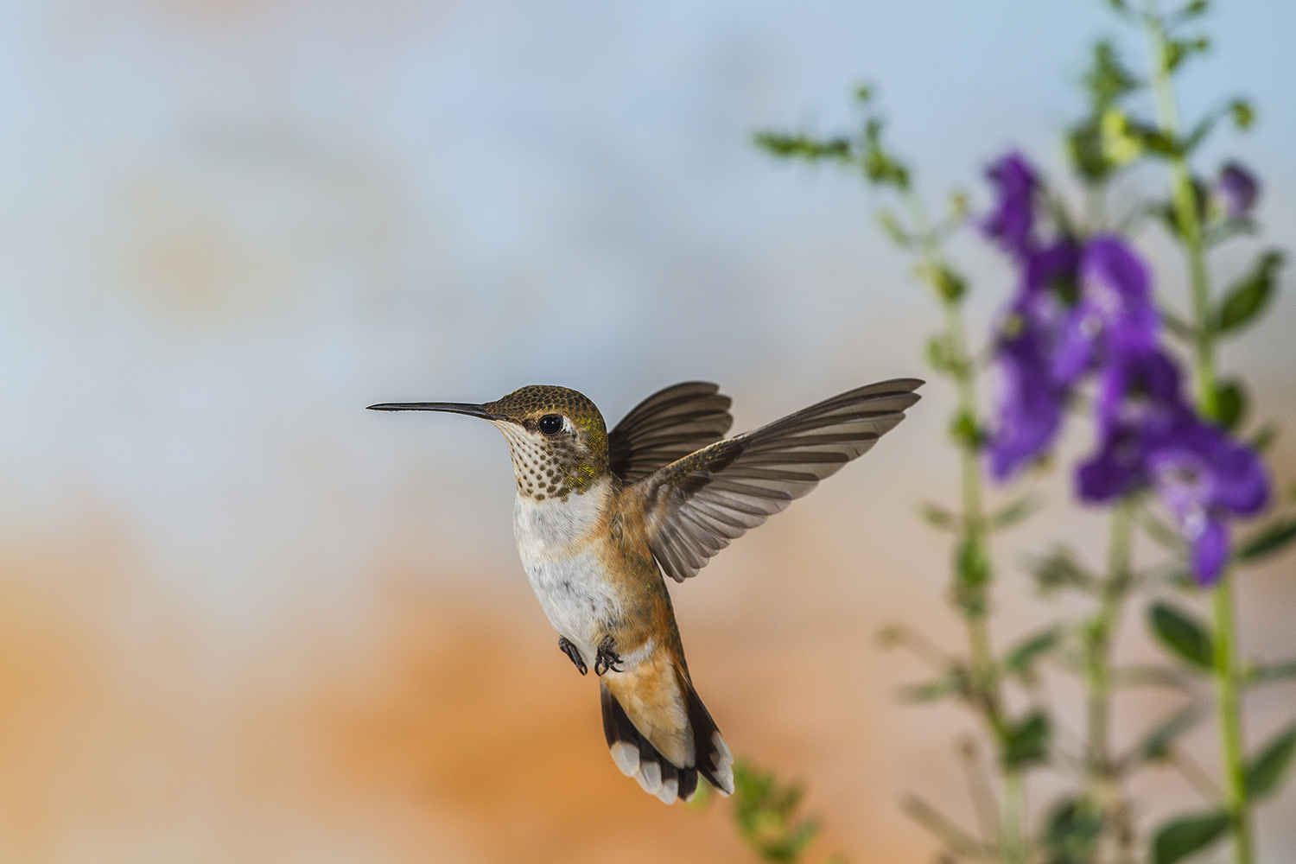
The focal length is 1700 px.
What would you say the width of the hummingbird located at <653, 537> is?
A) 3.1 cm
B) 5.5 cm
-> B) 5.5 cm
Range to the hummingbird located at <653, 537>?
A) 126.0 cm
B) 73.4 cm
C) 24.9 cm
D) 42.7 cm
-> C) 24.9 cm
